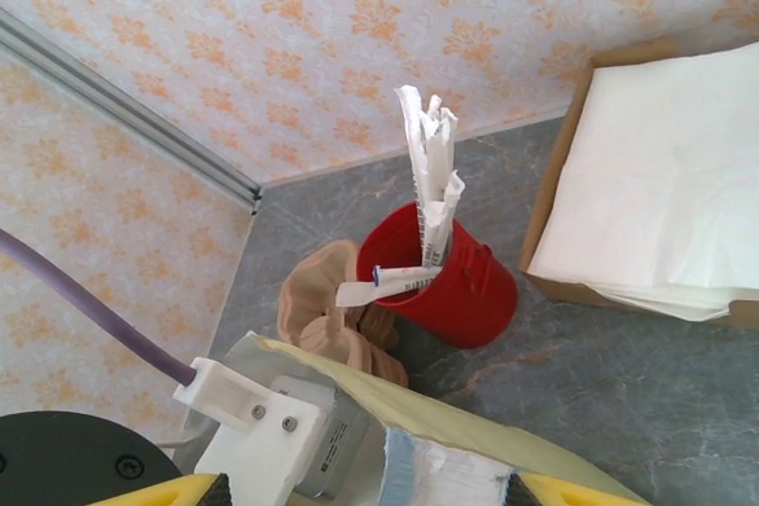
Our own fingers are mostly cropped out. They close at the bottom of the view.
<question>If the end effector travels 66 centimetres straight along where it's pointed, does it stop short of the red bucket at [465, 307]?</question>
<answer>No</answer>
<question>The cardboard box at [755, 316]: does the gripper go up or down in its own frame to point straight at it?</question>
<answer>Down</answer>
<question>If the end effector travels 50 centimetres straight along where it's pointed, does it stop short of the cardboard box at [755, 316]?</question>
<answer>No</answer>
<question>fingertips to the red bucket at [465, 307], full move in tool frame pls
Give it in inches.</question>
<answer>Right: 3.2 inches, down: 4.3 inches, forward: 11.9 inches</answer>
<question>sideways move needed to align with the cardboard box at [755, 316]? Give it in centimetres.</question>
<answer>Right: 24.2 centimetres</answer>
